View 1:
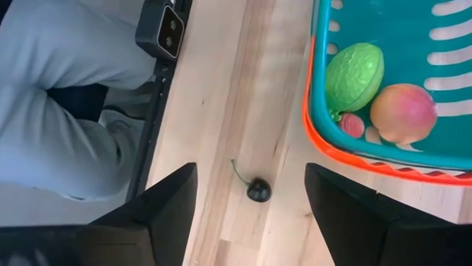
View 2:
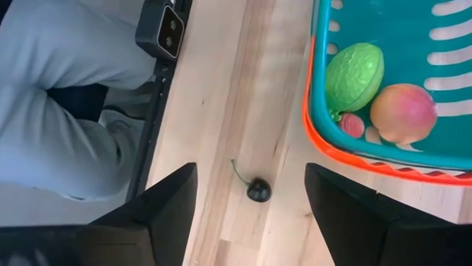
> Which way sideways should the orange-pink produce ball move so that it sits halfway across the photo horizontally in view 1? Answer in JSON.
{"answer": "left"}
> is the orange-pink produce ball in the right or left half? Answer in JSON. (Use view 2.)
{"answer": "right"}
